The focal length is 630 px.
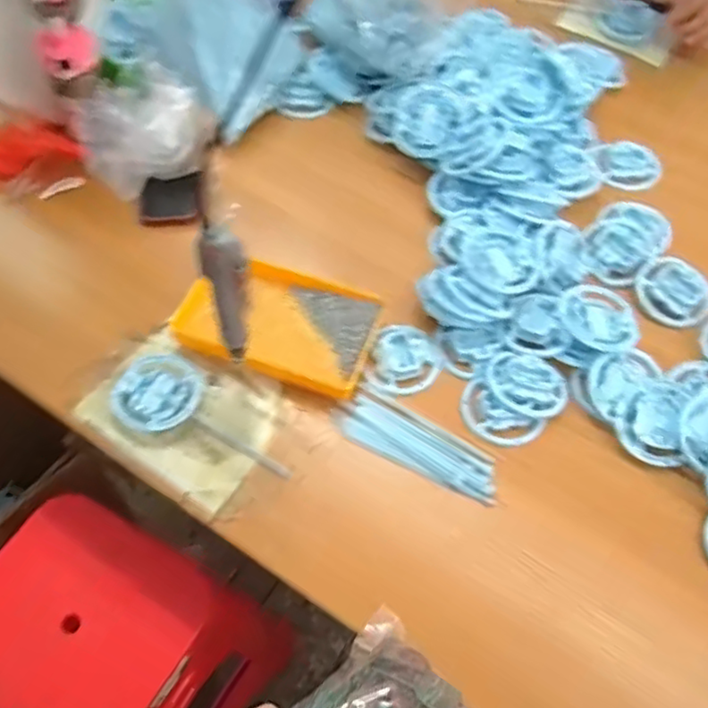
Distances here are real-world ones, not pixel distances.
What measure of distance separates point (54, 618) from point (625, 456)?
0.765 meters

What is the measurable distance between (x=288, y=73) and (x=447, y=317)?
0.539 m

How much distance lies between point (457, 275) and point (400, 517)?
1.067 ft

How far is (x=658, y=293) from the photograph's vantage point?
871 millimetres

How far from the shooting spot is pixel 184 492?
711mm

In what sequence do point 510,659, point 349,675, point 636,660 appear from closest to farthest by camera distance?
point 349,675 → point 636,660 → point 510,659

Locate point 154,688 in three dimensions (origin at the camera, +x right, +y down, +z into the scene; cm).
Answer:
(-25.5, 42.8, 74.4)

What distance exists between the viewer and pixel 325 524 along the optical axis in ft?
2.624

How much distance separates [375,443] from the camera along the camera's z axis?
74.5 centimetres

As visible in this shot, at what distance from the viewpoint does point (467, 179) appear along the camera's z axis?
935 millimetres

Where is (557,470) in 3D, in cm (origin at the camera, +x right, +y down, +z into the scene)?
(25.1, 14.6, 76.8)

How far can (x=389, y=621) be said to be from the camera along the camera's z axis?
56.7 centimetres

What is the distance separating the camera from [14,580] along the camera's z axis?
2.634ft

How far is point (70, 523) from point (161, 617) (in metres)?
0.182

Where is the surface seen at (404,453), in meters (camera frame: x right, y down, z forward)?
(0.060, 0.121, 0.742)

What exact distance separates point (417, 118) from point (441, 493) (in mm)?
551

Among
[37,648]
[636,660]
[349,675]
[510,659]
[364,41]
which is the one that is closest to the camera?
[349,675]

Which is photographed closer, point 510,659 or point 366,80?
point 510,659

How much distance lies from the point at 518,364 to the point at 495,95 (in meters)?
0.450

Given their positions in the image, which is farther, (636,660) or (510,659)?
(510,659)

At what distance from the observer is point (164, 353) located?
808 millimetres

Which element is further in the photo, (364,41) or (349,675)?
(364,41)

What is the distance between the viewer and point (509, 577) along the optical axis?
0.745 meters
